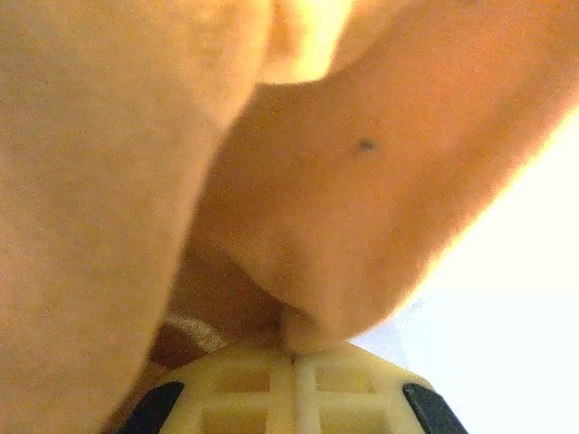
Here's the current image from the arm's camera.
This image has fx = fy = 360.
[INFO] sensor-to-yellow t-shirt @ (344, 199) distance: 71 mm
[INFO] lens-to-pixel (303, 274) distance: 72 mm
[INFO] camera-nearest of pixel (170, 387) and pixel (193, 308): pixel (170, 387)
